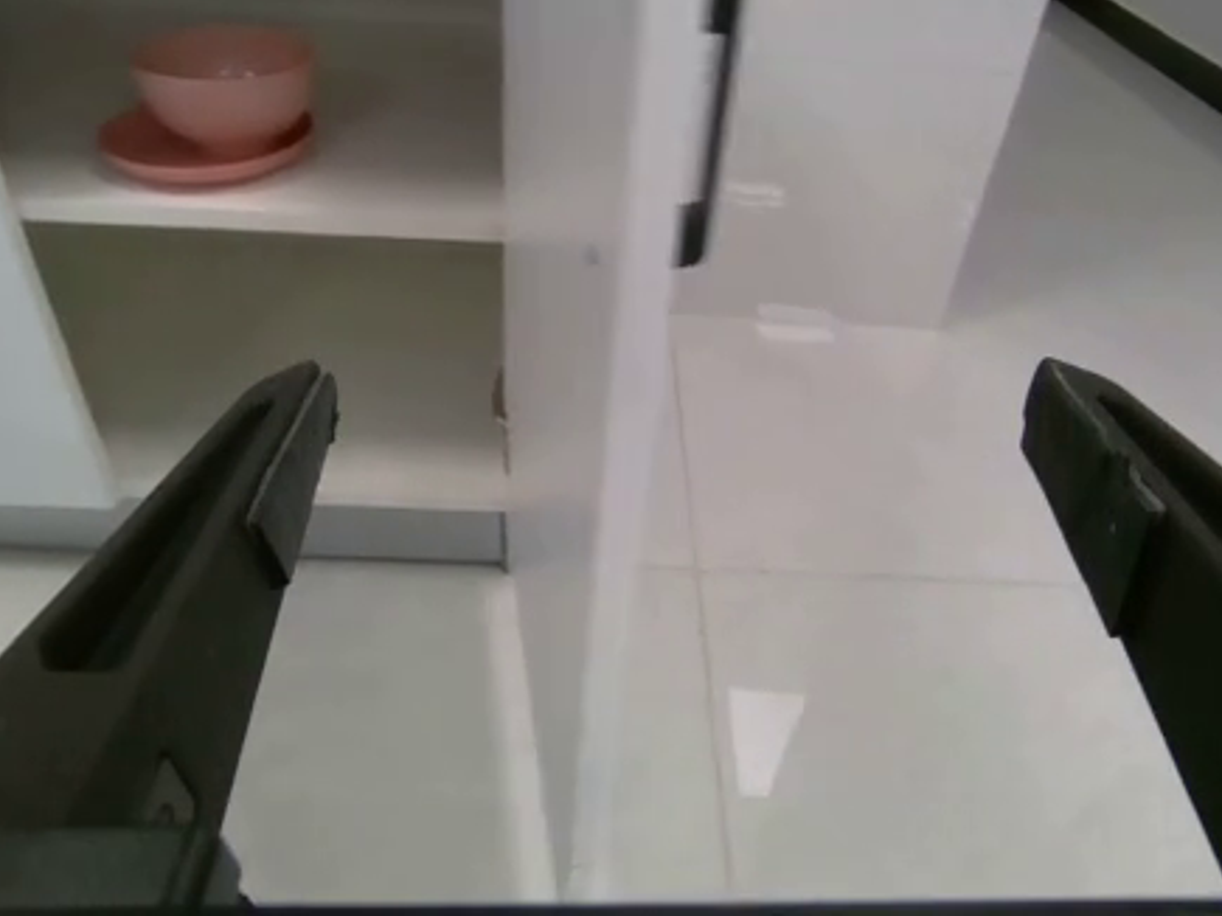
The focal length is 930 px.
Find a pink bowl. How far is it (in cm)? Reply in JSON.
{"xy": [209, 99], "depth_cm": 71.2}
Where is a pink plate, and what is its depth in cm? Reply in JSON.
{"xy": [147, 153], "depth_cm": 73.7}
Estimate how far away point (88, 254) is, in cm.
109.5
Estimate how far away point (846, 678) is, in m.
0.903
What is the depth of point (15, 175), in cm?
72.2
